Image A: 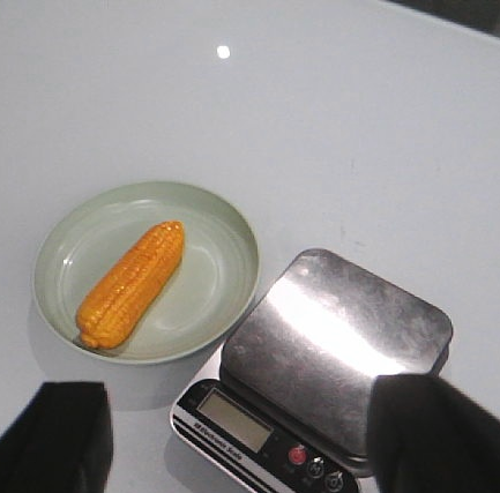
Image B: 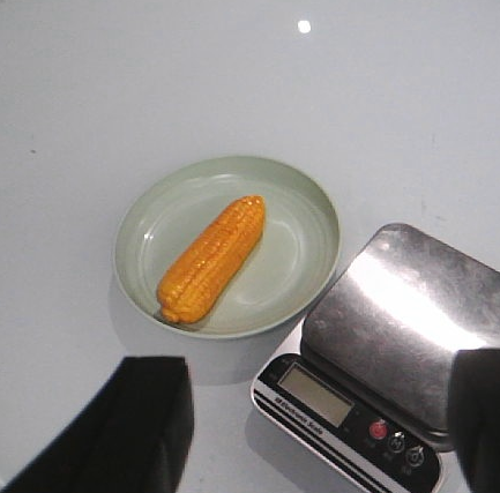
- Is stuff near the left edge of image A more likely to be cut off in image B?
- no
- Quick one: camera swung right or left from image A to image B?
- left
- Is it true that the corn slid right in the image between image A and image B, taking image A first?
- yes
